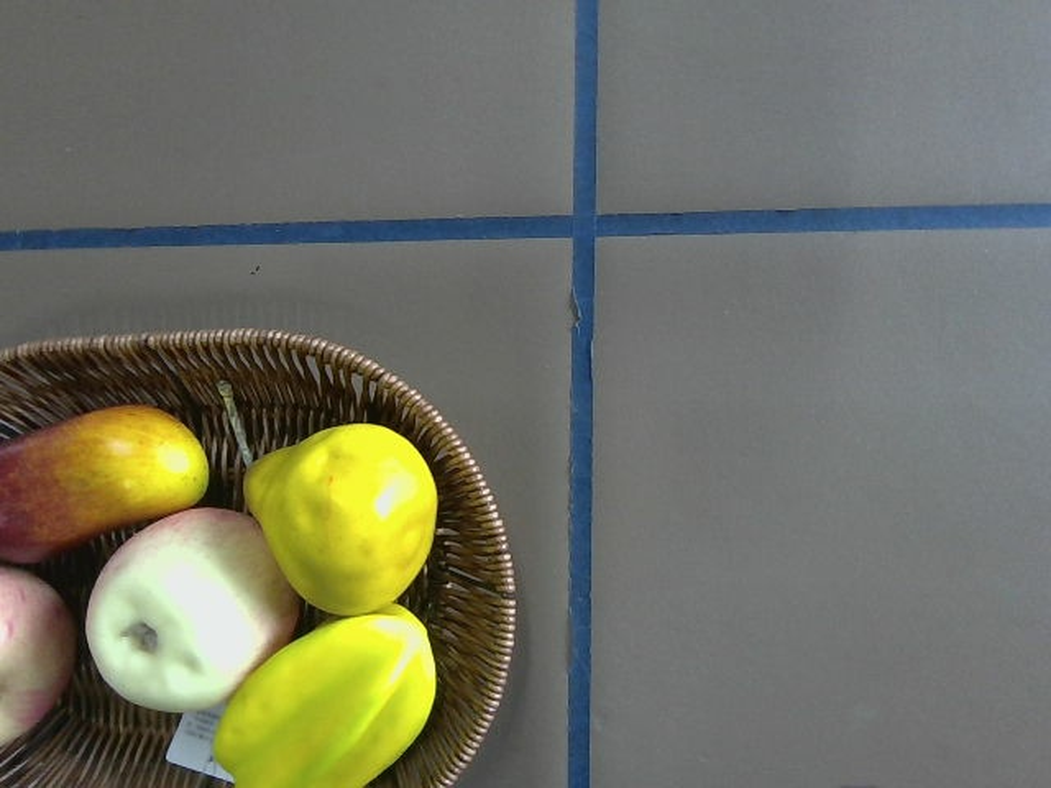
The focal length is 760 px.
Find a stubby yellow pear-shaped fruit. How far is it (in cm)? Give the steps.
Pixel: (345, 499)
Opposite edges: (314, 434), (390, 602)
Apparent size = √((390 - 314)² + (602 - 434)²) = 184 px
Actual size ≈ 7.3 cm
Distance = focal length × actual size / apparent size = 760 × 7.3 / 184 = 30.2 cm
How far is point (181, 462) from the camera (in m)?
0.326
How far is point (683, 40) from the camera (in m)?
0.338
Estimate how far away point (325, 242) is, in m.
0.363
